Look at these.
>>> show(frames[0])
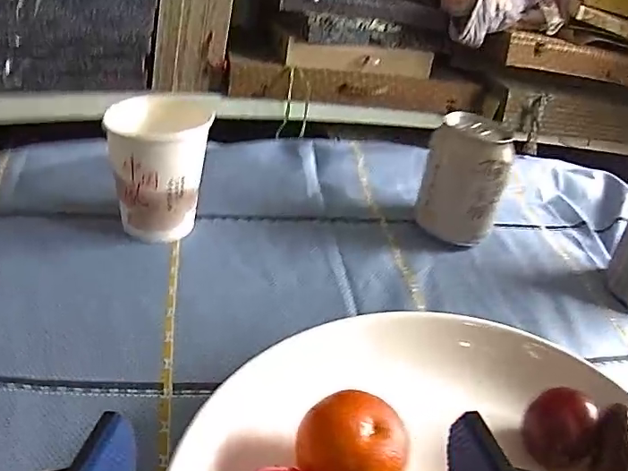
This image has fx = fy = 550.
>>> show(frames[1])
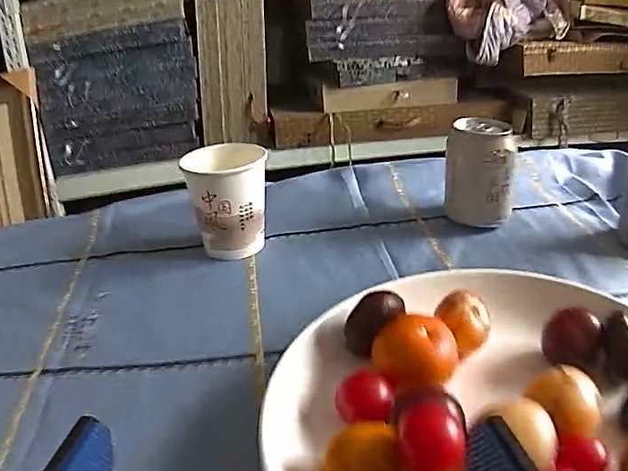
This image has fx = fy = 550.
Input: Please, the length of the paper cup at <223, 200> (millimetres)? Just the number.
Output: 101
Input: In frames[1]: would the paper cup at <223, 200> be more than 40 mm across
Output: Yes
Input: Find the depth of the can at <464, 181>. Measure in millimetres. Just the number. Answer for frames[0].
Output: 373
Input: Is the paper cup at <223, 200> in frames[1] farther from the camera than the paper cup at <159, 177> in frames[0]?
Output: Yes
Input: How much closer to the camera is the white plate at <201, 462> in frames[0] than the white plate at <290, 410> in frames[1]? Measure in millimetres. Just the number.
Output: 68
